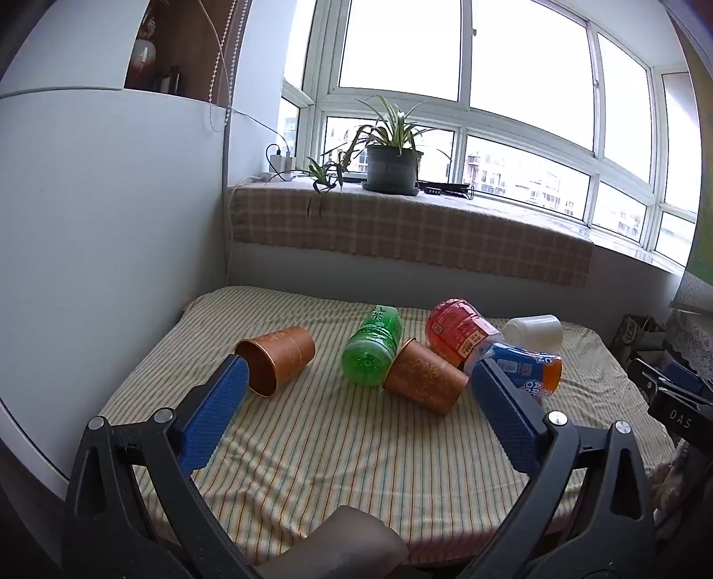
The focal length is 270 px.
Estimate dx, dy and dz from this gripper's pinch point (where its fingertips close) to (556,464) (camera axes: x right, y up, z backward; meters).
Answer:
(0.049, -0.010, 0.088)

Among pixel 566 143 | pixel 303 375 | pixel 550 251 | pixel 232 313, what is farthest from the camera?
pixel 566 143

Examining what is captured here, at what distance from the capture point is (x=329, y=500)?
0.180 meters

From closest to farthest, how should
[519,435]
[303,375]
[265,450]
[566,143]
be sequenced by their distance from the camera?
1. [519,435]
2. [265,450]
3. [303,375]
4. [566,143]

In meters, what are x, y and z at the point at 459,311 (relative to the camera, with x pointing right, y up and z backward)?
(0.140, -0.040, -0.358)

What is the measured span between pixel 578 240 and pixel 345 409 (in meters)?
0.653

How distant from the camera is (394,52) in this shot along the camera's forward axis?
963 mm

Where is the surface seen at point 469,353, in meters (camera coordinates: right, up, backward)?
(0.140, -0.090, -0.316)

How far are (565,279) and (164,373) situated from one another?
0.836 meters

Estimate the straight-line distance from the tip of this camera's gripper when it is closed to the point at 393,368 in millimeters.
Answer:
171

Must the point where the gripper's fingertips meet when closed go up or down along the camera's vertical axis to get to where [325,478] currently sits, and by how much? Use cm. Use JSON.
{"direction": "down", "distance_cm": 14.3}

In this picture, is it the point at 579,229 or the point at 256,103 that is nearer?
the point at 256,103

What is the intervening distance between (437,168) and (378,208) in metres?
0.847

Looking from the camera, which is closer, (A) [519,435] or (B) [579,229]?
(A) [519,435]

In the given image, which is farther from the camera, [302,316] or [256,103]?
[256,103]

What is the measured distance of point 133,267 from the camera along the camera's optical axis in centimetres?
33.3

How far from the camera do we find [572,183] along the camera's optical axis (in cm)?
111.8

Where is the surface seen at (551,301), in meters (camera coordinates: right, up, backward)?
(0.498, -0.050, -0.580)

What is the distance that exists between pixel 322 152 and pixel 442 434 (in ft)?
4.150

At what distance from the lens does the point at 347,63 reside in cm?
100.9

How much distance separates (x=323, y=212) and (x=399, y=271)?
0.207 meters

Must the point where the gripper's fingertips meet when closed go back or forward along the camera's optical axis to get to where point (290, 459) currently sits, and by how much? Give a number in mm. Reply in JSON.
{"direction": "forward", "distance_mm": 86}

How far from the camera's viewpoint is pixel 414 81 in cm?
102.8

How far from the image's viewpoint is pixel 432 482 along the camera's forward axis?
0.202 meters

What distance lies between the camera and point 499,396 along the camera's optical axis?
0.261 feet

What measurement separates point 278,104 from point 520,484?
1012mm

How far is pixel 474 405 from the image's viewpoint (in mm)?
296
